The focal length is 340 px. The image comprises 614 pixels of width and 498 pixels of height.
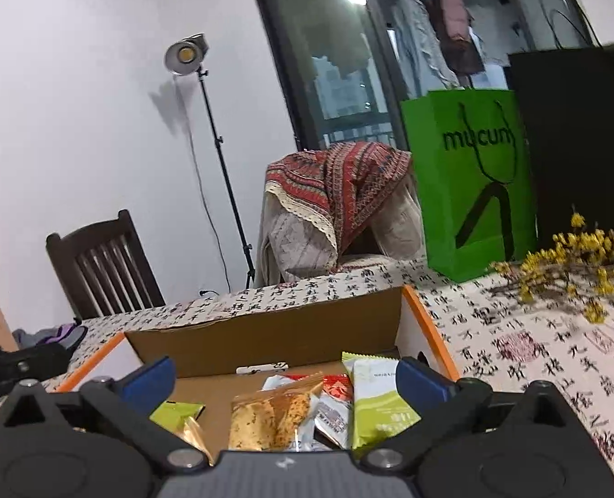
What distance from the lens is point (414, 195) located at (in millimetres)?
1132

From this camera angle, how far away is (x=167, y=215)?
1.477m

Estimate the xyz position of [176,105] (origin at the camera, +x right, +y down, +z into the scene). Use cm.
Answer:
(-73.4, -84.4, 173.6)

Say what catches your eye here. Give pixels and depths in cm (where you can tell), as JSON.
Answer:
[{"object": "red-and-white packet", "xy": [333, 405], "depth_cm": 19.7}, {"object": "green paper bag", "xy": [474, 182], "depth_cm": 42.5}, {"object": "black bag", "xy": [586, 145]}, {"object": "green-and-white packet", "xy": [377, 405], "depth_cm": 18.0}]

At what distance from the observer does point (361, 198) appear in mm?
1067

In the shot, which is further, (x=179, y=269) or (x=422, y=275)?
(x=179, y=269)

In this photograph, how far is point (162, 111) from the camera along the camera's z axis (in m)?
1.577

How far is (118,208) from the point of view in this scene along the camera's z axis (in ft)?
3.683

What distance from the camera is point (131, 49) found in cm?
130.3

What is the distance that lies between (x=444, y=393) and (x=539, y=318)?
31.6 cm

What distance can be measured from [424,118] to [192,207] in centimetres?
152.8

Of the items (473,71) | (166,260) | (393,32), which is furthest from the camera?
(473,71)

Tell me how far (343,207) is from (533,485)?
1.014 metres

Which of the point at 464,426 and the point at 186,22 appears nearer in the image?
the point at 464,426

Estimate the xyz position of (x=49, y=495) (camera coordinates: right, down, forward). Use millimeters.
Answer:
(-41, 39, 31)

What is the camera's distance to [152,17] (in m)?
1.514

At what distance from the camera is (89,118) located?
0.999 meters

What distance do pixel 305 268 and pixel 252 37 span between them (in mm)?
1459
